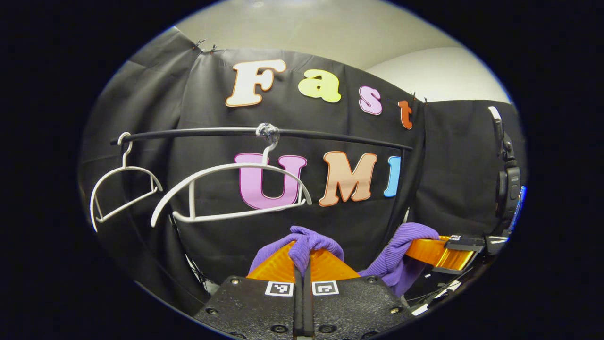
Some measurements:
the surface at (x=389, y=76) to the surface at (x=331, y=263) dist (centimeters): 192
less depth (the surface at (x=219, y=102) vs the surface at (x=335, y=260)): surface at (x=335, y=260)
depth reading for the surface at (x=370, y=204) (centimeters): 75
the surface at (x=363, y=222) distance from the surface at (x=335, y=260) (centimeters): 76
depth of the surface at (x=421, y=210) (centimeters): 84
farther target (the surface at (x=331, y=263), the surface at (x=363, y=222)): surface at (x=363, y=222)
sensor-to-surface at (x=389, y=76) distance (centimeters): 113
